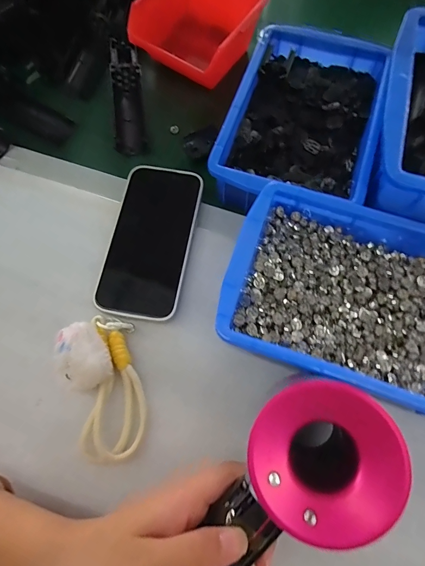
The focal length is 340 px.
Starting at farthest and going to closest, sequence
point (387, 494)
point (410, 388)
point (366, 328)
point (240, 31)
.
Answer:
point (240, 31) → point (366, 328) → point (410, 388) → point (387, 494)

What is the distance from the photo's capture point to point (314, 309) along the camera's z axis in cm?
27.5

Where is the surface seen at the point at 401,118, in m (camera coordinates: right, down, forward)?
(0.154, -0.134, 0.278)

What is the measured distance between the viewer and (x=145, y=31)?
37.8cm

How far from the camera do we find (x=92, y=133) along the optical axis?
383 mm

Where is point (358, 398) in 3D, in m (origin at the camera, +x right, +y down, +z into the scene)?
(0.075, 0.060, 0.177)

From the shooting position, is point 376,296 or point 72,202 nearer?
point 376,296

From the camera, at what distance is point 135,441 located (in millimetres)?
263

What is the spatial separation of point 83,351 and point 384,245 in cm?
25.6

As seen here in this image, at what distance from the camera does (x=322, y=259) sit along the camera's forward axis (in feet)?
0.93

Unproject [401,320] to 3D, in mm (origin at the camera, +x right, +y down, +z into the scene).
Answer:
(151, 30, 272)

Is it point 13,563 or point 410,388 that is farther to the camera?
point 410,388

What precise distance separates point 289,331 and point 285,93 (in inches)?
9.73

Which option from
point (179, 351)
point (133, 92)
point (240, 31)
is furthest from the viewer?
point (133, 92)

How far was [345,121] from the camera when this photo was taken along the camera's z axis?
0.34m

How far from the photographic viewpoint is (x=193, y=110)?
16.17 inches

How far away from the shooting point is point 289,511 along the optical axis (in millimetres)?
171

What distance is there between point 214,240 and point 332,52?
236 mm

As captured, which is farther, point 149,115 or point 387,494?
point 149,115

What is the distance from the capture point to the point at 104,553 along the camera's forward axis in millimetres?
188

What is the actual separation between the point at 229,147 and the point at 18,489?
33.0 centimetres

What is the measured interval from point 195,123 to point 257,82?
8.8cm

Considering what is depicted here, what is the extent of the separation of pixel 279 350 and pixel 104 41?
1.351 feet
